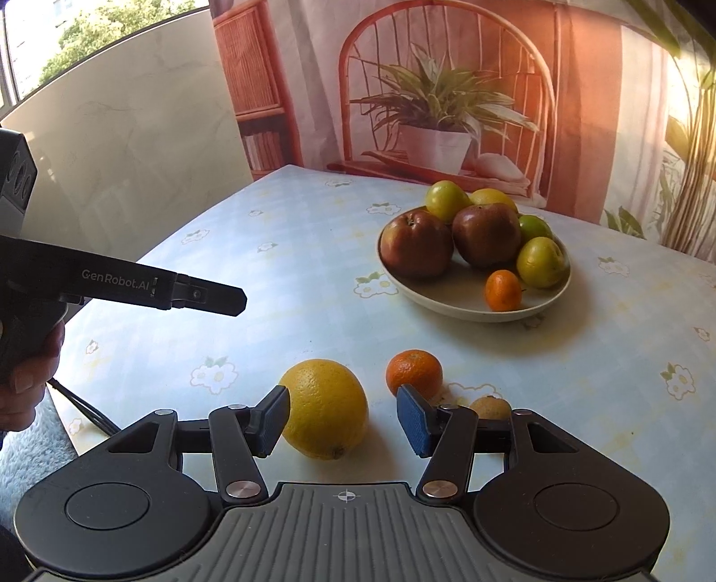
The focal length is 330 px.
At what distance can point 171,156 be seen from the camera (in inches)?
34.48

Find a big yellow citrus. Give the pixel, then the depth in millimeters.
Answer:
(325, 414), 168 millimeters

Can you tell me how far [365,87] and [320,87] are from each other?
104 mm

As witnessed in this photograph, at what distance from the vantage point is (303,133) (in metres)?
0.67

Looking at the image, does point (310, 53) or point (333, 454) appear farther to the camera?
point (310, 53)

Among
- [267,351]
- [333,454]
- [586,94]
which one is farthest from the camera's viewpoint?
[586,94]

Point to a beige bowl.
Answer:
[452,302]

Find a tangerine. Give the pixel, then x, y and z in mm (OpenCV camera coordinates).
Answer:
(414, 374), at (45, 39, 204)

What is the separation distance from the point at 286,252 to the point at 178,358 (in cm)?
17.6

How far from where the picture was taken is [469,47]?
1.228 feet

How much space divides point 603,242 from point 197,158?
1.07m

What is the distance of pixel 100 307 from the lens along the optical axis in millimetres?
375

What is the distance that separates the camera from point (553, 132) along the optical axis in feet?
1.31

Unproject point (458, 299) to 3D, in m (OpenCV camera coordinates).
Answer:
(0.101, -0.011, 0.281)

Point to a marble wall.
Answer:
[125, 148]

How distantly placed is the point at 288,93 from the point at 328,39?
16.4cm

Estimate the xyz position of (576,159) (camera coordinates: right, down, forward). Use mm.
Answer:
(383, -250, 407)

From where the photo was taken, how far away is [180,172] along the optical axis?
91.8 centimetres

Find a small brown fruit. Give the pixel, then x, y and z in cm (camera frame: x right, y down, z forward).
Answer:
(490, 408), at (8.8, 5.7, 18.0)

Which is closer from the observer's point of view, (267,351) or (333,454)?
(333,454)

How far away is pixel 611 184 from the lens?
0.39m

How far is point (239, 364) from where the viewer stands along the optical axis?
0.27 meters
